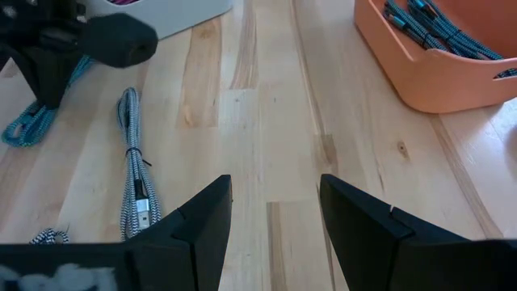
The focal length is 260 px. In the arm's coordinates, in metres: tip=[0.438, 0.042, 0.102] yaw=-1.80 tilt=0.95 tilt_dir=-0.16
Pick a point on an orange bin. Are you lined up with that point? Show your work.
Orange bin: at (444, 82)
Going straight down, the gripper lands at: (285, 247)
Error right in the picture ≈ 0.137 m
Error up in the picture ≈ 0.114 m
Picture right, in the arm's axes = (cos(yaw), sin(yaw)) = (cos(-1.80), sin(-1.80)) = (-0.227, -0.974)
Picture up, in the arm's axes = (-sin(yaw), cos(yaw)) = (0.974, -0.227)
Move = error right × picture right + error up × picture up = 0.137 × (-0.227, -0.974) + 0.114 × (0.974, -0.227) = (0.080, -0.159) m
Goal = tip + move = (0.438, 0.042) + (0.080, -0.159) = (0.518, -0.117) m
Length of the move = √(0.080² + (-0.159)²) = 0.178 m
Lined up (within 0.02 m)? 0.178 ≥ 0.02, so no
